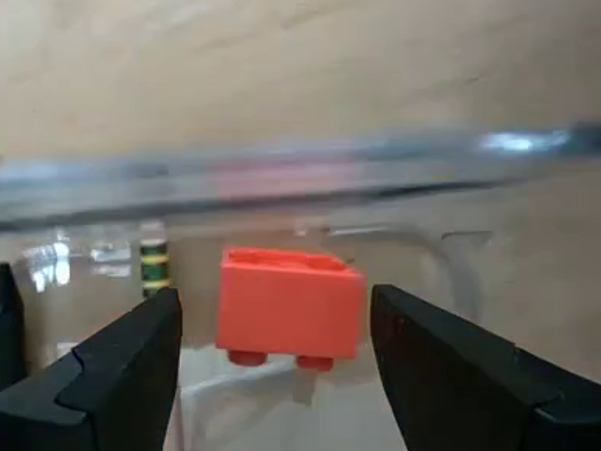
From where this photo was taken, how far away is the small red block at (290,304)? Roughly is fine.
109mm
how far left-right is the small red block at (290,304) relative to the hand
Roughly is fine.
Right 2mm
